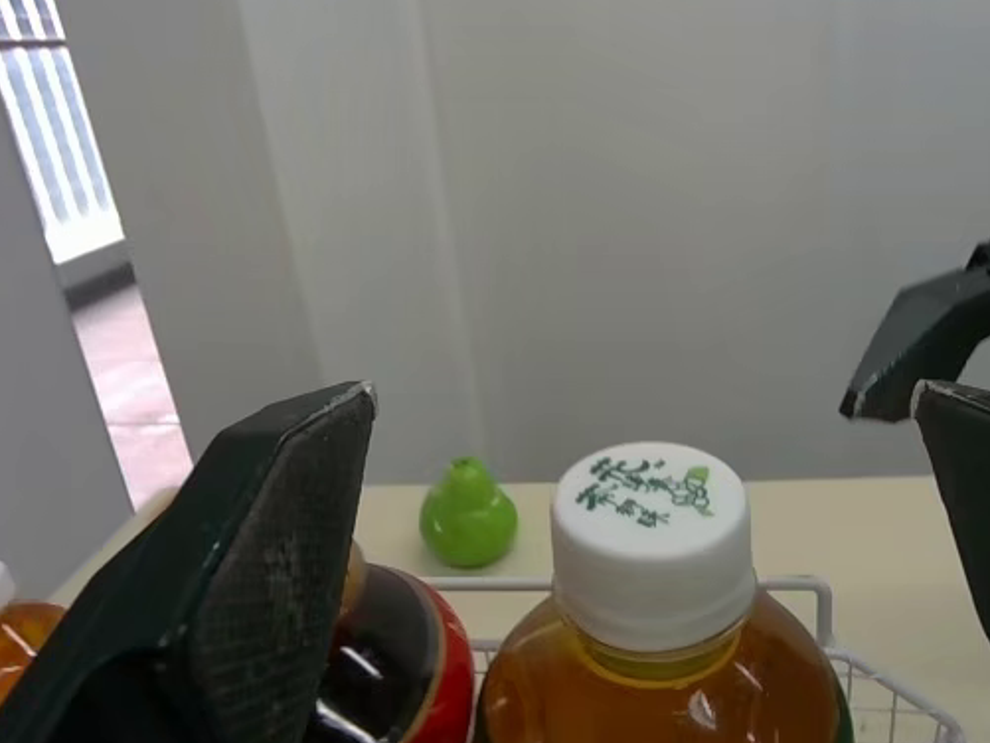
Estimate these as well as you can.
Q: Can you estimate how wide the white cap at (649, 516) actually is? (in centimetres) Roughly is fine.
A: 3 cm.
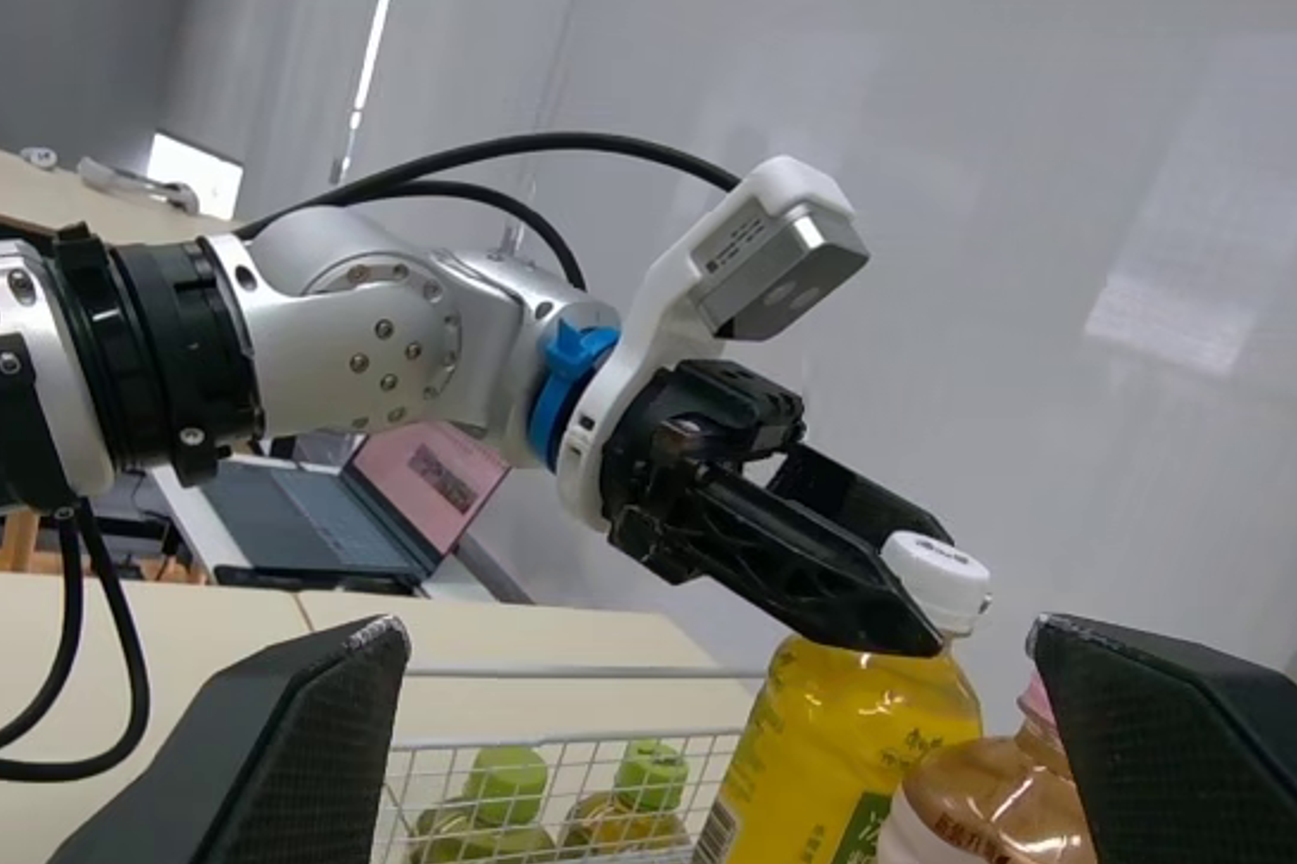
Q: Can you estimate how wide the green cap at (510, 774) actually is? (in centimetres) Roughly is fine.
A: 3 cm.
